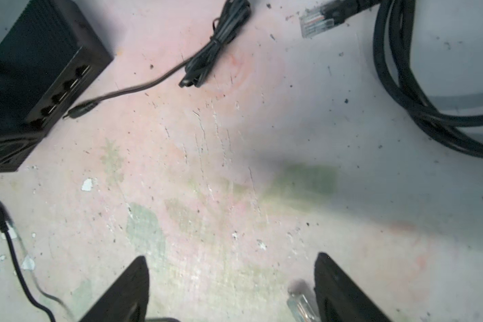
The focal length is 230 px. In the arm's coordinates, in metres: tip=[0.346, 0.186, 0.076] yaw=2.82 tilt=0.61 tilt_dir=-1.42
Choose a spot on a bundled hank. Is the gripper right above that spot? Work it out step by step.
Bundled hank: at (223, 27)
Spot straight below the gripper: (253, 221)
Gap right in the picture ≈ -0.014 m
Gap up in the picture ≈ 0.115 m
Picture right, in the arm's axes = (cos(yaw), sin(yaw)) = (cos(2.82), sin(2.82)) = (-0.949, 0.316)
Picture up, in the arm's axes = (-sin(yaw), cos(yaw)) = (-0.316, -0.949)
Move = gap right × picture right + gap up × picture up = -0.014 × (-0.949, 0.316) + 0.115 × (-0.316, -0.949) = (-0.023, -0.114) m
New position = tip + move = (0.346, 0.186) + (-0.023, -0.114) = (0.323, 0.072) m
Length of the move = √((-0.023)² + (-0.114)²) = 0.116 m
Lined up (within 0.02 m)? 0.116 ≥ 0.02, so no
